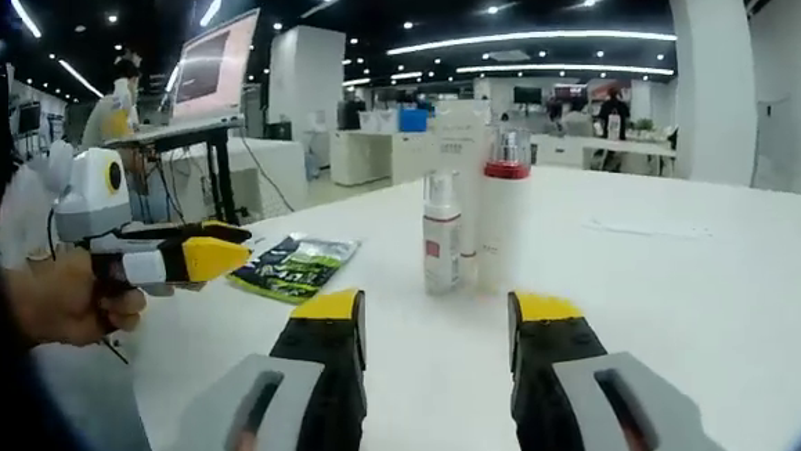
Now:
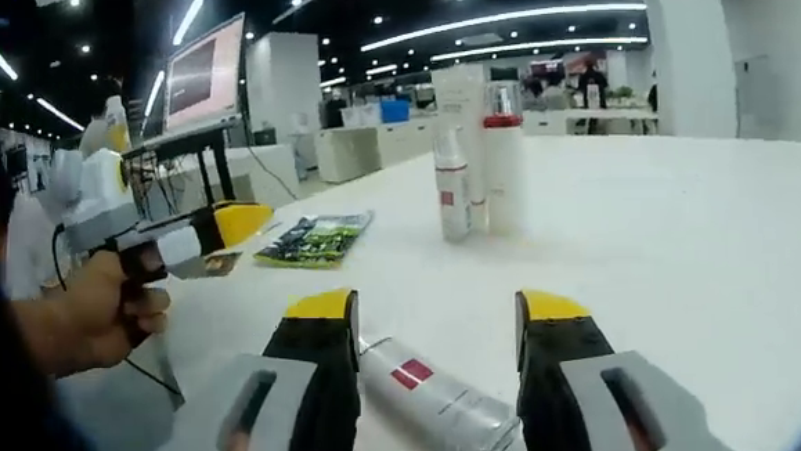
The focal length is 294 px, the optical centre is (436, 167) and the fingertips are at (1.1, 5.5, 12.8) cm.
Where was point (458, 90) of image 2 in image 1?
[463, 126]
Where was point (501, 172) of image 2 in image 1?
[496, 227]
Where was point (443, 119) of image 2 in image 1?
[440, 161]
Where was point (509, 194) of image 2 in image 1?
[503, 251]
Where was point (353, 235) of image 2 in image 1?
[333, 267]
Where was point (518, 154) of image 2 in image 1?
[517, 209]
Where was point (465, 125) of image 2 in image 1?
[463, 169]
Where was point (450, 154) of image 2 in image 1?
[441, 202]
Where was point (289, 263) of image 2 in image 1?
[262, 291]
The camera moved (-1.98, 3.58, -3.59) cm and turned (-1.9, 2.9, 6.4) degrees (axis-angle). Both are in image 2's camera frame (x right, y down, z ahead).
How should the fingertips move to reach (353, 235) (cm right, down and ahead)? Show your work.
Same point in image 1: (333, 267)
Lens distortion: too large to triangulate
Depth ≈ 34.5 cm
Right of the camera ≈ -10.3 cm
Down from the camera ≈ 8.4 cm
From the fingertips = (right, down, depth) − fingertips = (-10.3, 8.4, 34.5) − (1.1, 5.5, 12.8) = (-11.4, 2.9, 21.7) cm
Between the fingers? no
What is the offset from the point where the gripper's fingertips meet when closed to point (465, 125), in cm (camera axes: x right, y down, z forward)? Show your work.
Same point in image 1: (463, 169)
Lens distortion: small
With the camera's turn undone = (463, 169) rotated by (1.9, -2.9, -6.4) degrees = (448, 157)
Parallax in y = 157 − 125 = 32 px
Pixels from centre = 157 − 167 = -10 px
Depth = (focal length × move down − pixels from centre × move ahead) ÷ parallax = (294 × 3.58 − (-10) × (-3.59)) ÷ 32 = (1052.52 − 35.9) ÷ 32 = 1016.62 ÷ 32 = 31.8 cm
Right of the camera = (x − centre x) × depth ÷ focal length = (465 − 436) × 31.8 ÷ 294 = 3.1 cm
Down from the camera = (y − centre y) × depth ÷ focal length = (125 − 167) × 31.8 ÷ 294 = -4.5 cm
From the fingertips = (right, down, depth) − fingertips = (3.1, -4.5, 31.8) − (1.1, 5.5, 12.8) = (2.0, -10.0, 19.0) cm
Between the fingers? no
